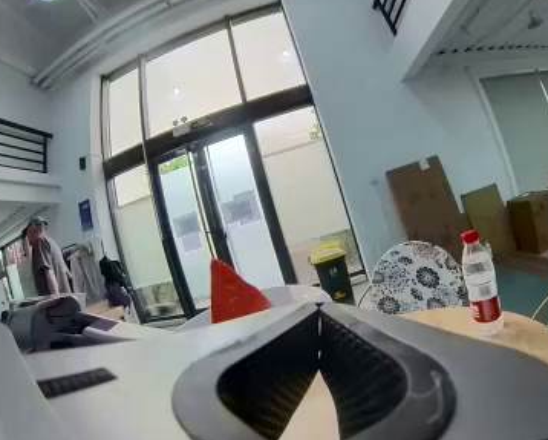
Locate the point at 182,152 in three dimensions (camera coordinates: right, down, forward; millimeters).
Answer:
(-1324, -932, 3211)

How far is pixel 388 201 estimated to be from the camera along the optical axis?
2347mm

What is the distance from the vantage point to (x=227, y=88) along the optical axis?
299.8 centimetres

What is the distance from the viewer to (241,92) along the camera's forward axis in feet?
9.66

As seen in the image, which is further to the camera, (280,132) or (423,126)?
(280,132)

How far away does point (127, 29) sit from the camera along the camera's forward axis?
2.67m

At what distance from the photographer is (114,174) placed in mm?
3500

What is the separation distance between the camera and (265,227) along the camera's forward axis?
3.03 meters

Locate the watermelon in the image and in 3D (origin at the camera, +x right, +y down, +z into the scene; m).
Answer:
(231,293), at (-0.033, 0.056, 0.178)

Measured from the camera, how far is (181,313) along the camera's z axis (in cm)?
336.4

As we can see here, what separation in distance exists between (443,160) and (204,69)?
3527mm

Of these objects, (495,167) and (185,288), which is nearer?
(495,167)

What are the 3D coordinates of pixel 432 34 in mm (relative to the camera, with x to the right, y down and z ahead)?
(1333, -1628, 1344)

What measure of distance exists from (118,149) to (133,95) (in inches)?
35.66

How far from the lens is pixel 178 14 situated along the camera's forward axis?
2659mm

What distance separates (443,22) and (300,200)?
95.61 inches

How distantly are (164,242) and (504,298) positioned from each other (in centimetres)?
394.2
